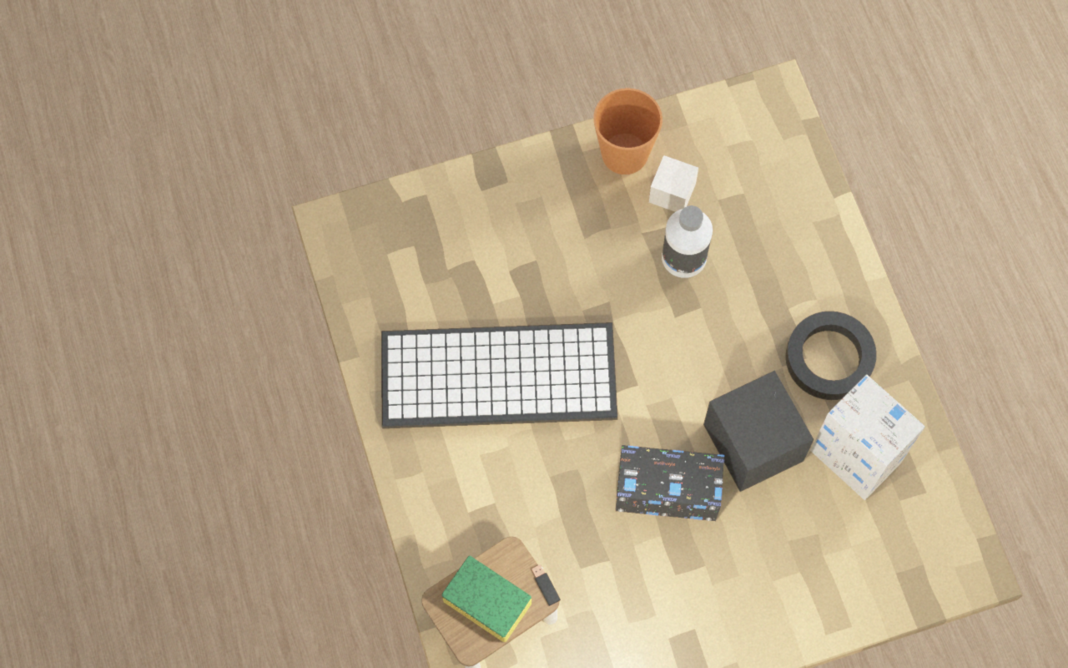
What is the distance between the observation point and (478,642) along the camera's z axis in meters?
2.034

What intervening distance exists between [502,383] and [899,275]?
1.212m

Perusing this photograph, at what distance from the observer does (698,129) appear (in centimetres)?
236.2

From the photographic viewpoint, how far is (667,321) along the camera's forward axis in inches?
89.17

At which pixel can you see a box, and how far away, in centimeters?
[758, 431], 211.1 centimeters

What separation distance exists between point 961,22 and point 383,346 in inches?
64.86

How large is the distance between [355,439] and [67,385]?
534 mm

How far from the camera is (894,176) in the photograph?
10.680 ft

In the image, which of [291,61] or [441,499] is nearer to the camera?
[441,499]

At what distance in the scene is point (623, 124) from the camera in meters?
2.339

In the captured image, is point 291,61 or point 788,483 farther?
point 291,61

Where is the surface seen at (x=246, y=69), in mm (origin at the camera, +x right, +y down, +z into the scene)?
(-555, -510, 3349)

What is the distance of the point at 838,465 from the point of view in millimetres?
2161

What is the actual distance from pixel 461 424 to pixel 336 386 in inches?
37.30

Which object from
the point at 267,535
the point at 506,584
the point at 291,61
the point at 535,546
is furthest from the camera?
the point at 291,61

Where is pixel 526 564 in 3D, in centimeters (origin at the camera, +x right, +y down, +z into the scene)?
(-0.8, 27.5, 206.6)

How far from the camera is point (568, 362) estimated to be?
2.228 m

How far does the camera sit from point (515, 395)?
221.4cm
